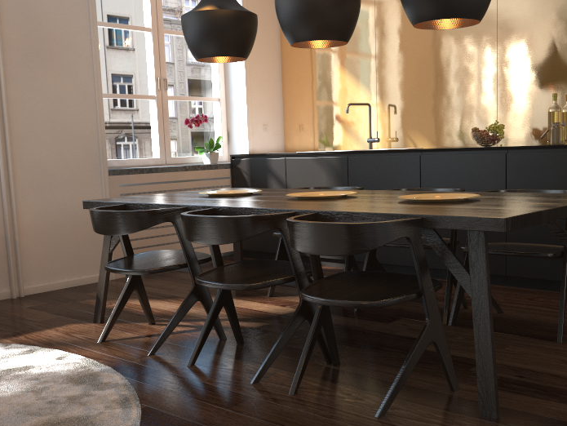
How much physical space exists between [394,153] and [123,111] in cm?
4902

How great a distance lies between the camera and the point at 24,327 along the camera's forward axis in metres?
3.98

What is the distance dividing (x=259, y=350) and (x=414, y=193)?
3.65ft

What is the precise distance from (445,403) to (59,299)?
298cm

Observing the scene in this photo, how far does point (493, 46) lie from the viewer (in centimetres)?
521

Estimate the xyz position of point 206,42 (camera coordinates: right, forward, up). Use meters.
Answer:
(-0.40, 3.81, 0.88)

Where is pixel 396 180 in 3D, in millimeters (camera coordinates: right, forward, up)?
(790, 5051, 225)

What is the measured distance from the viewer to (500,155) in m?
4.49

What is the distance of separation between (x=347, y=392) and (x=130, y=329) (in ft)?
5.13

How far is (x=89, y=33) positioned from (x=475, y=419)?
4.00 meters

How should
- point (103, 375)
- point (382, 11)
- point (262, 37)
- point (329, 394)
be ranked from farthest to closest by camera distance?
point (262, 37) > point (382, 11) > point (103, 375) > point (329, 394)

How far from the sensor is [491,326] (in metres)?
2.40

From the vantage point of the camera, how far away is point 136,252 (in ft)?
18.2

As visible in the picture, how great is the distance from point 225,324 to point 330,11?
66.6 inches

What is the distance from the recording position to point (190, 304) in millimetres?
3428

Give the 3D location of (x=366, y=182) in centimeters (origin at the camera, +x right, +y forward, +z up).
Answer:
(60, 523, 22)

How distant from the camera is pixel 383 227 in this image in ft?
7.89

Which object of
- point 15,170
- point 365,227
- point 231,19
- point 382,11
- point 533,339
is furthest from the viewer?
point 382,11

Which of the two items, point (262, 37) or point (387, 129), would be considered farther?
point (262, 37)

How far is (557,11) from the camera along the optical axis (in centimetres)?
488

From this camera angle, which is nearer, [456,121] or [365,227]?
[365,227]

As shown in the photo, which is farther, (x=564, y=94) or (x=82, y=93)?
(x=82, y=93)

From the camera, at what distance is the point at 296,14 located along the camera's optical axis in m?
3.33
